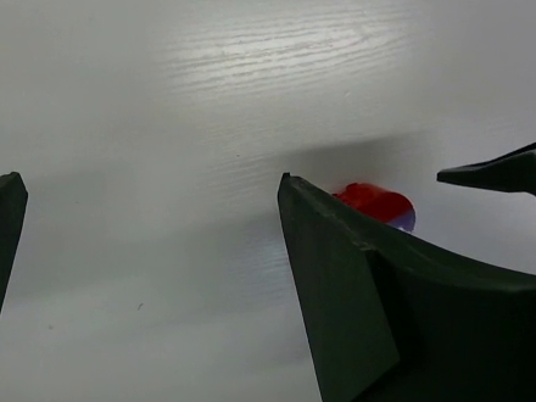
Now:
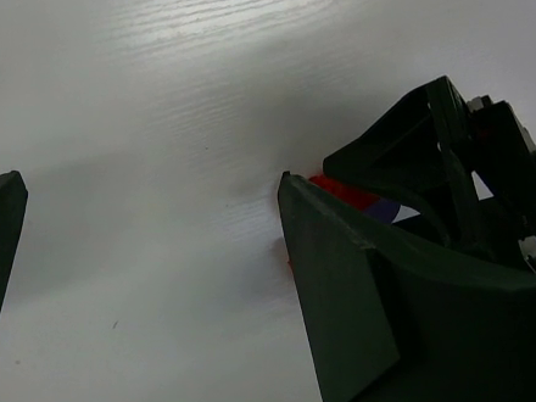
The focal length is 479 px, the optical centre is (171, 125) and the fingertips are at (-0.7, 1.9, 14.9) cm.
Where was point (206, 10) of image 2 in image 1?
[249, 34]
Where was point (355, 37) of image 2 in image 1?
[382, 71]
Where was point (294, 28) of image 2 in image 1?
[325, 57]
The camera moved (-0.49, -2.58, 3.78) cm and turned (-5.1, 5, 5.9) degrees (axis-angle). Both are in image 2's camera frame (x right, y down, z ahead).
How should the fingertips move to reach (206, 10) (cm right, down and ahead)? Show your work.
Same point in image 1: (249, 34)
Lens distortion: small
Corrected for the turn = (249, 34) rotated by (5.1, -5, -5.9) degrees = (196, -15)
Shift in y = -15 - 10 = -25 px
Pixels from centre = -15 - 125 = -140 px
Depth = (focal length · move down - pixels from centre · move ahead) / shift = (479 · (-2.58) - (-140) · 3.78) / (-25) = (-1235.82 - (-529.2)) / (-25) = -706.62 / (-25) = 28.3 cm
Right of the camera = (x - centre x) · depth / focal length = (206 - 171) · 28.3 / 479 = 2.1 cm
Down from the camera = (y - centre y) · depth / focal length = (10 - 125) · 28.3 / 479 = -6.8 cm
Offset = (right, down, depth) - fingertips = (2.1, -6.8, 28.3) - (-0.7, 1.9, 14.9) = (2.8, -8.7, 13.4) cm
Between the fingers? no
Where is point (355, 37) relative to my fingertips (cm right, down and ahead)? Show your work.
Same point in image 1: (382, 71)
Lens distortion: small
Corrected for the turn = (382, 71) rotated by (5.1, -5, -5.9) degrees = (328, 11)
Shift in x = 328 - 355 = -27 px
Pixels from centre = 328 - 171 = 157 px
Depth = (focal length · move right - pixels from centre · move ahead) / shift = (479 · (-0.49) - 157 · 3.78) / (-27) = (-234.71 - 593.46) / (-27) = -828.17 / (-27) = 30.7 cm
Right of the camera = (x - centre x) · depth / focal length = (355 - 171) · 30.7 / 479 = 11.8 cm
Down from the camera = (y - centre y) · depth / focal length = (37 - 125) · 30.7 / 479 = -5.6 cm
Offset = (right, down, depth) - fingertips = (11.8, -5.6, 30.7) - (-0.7, 1.9, 14.9) = (12.5, -7.5, 15.8) cm
Between the fingers? no
